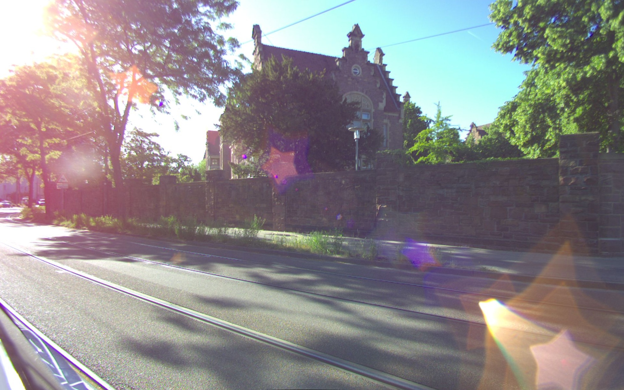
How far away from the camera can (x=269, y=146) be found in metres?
20.3

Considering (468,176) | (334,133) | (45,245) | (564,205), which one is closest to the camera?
(564,205)

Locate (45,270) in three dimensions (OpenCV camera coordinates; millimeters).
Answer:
(-5700, 1622, 7059)

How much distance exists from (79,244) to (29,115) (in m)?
16.2

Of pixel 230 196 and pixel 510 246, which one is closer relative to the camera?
pixel 510 246

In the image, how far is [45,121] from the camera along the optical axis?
76.5ft

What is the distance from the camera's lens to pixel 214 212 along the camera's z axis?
1620 cm

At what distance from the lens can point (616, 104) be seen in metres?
14.0

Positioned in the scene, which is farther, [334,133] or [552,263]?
[334,133]

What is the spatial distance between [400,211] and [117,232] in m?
12.6

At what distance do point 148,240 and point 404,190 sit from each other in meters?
9.84

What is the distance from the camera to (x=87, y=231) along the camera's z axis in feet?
56.1

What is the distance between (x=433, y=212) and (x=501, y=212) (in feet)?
5.76

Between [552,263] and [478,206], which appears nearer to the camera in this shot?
[552,263]

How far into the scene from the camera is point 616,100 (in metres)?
14.0

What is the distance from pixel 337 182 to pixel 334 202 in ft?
2.38

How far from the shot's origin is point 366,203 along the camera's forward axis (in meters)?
11.0

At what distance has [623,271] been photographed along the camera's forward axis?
5.91 m

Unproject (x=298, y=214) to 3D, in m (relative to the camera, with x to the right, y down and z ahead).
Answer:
(-0.33, 0.81, 12.85)

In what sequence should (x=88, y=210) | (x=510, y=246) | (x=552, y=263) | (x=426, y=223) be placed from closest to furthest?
(x=552, y=263) < (x=510, y=246) < (x=426, y=223) < (x=88, y=210)

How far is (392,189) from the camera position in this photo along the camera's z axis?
1029cm

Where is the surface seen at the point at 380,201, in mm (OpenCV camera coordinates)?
(2382, 254, 10547)

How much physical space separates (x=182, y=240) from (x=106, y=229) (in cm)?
671
